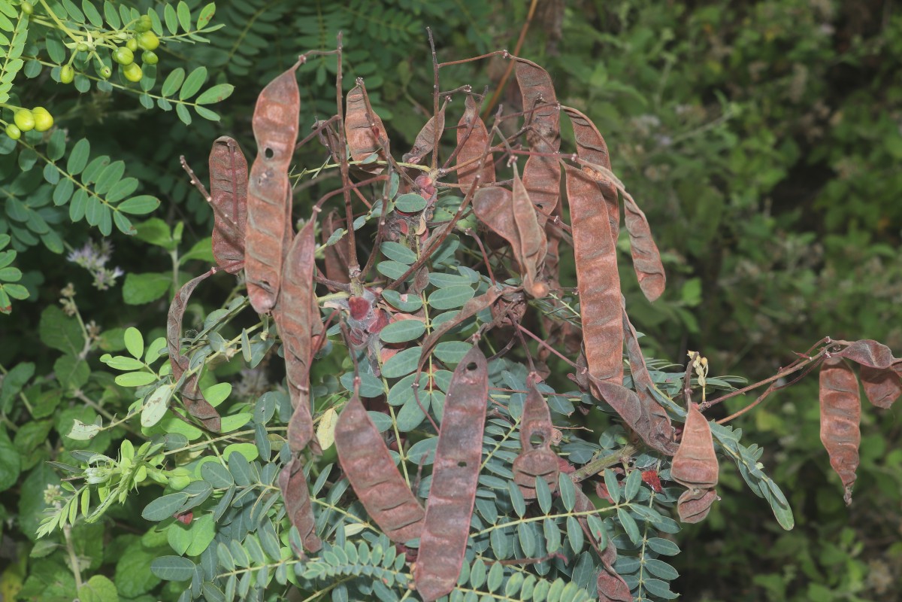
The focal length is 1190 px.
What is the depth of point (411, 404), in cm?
49.4
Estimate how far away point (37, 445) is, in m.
0.670
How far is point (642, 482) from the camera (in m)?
0.523
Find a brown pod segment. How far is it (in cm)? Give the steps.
Pixel: (271, 189)
Edges: (261, 311), (283, 73)
Size in the image = sqrt((283 - 261)^2 + (311 - 73)^2) = 239 px
True size ≈ 9.2 cm
Depth = focal length * true size / size in the image = 1190 * 9.2 / 239 = 45.8 cm
